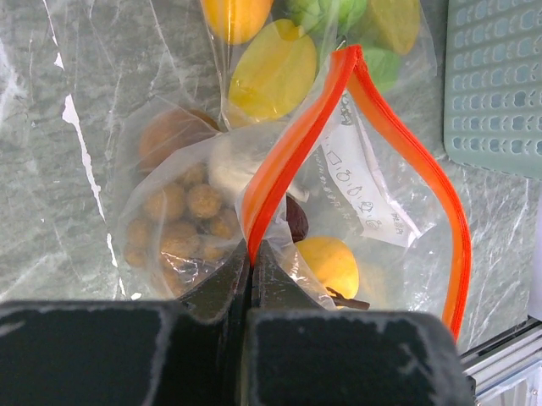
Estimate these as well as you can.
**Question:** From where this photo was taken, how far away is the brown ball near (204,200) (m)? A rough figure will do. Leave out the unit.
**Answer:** 0.23

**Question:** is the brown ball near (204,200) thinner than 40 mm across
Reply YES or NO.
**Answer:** YES.

